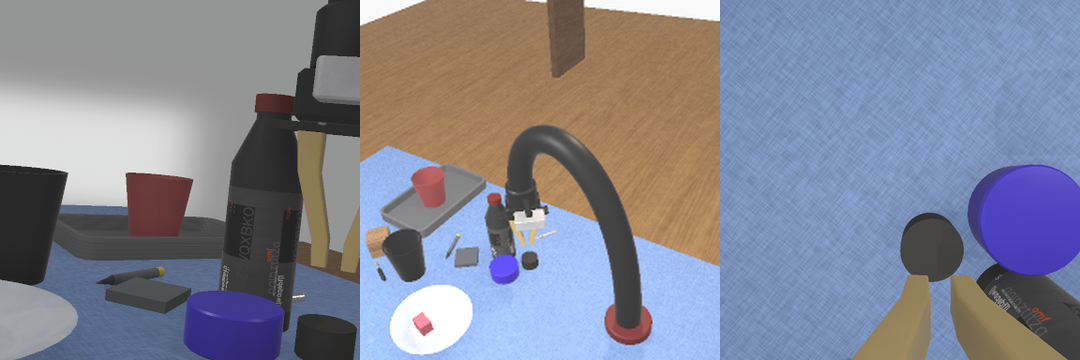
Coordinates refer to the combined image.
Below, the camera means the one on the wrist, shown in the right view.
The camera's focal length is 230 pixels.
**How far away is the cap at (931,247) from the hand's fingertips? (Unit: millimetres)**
About 38 millimetres straight-line.

